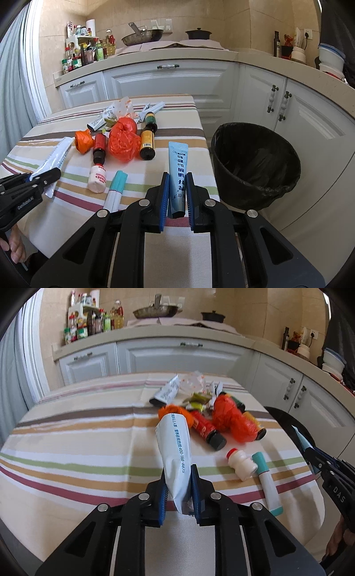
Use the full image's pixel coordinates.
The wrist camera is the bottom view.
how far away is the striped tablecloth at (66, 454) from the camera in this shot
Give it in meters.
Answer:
Around 0.154 m.
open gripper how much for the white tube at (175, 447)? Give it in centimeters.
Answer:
Close to 2.3 cm.
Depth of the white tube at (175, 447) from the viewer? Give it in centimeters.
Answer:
Roughly 10.9 cm from the viewpoint.
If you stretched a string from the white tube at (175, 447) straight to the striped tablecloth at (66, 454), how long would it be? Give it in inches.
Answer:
roughly 6.9 in
